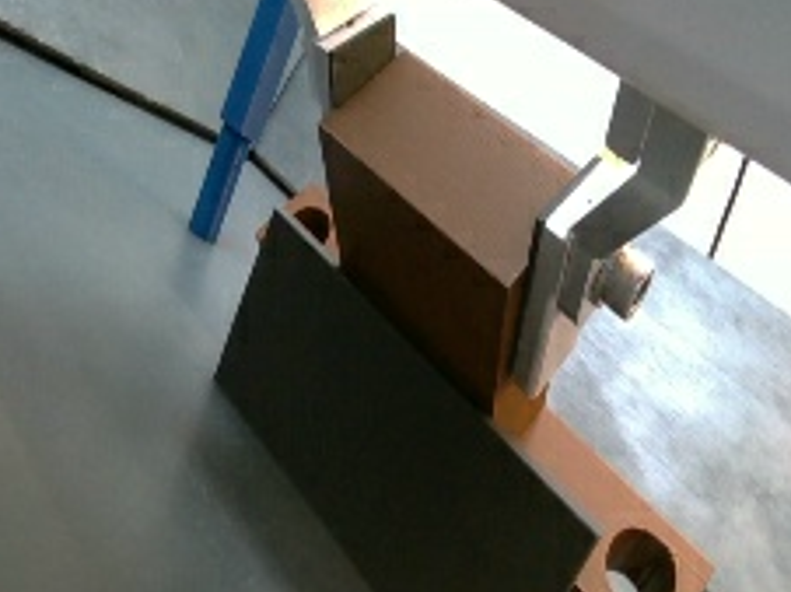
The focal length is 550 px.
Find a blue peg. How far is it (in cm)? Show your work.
Position in the image: (250, 99)
Edge pixels: (224, 103), (267, 117)
Size in the image = sqrt((267 - 224)^2 + (117 - 103)^2) = 45 px
Actual size: about 2.1 cm
Depth = focal length * actual size / size in the image = 550 * 2.1 / 45 = 25.7 cm
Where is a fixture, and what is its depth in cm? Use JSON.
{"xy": [390, 502], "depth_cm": 14.9}
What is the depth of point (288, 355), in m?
0.168
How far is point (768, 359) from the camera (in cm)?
38.9
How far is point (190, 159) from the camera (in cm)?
38.2
